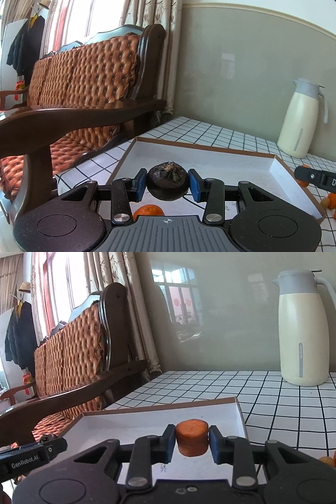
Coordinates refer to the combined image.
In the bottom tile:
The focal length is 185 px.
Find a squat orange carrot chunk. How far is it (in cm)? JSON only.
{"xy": [192, 439], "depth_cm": 12.2}
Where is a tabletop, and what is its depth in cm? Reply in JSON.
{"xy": [295, 405], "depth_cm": 31.9}
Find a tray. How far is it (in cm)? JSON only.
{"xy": [239, 413], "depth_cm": 25.9}
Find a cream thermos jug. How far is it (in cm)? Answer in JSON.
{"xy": [304, 329], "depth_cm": 33.4}
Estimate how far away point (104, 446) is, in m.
0.08
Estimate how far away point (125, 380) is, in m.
0.65
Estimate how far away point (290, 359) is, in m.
0.38
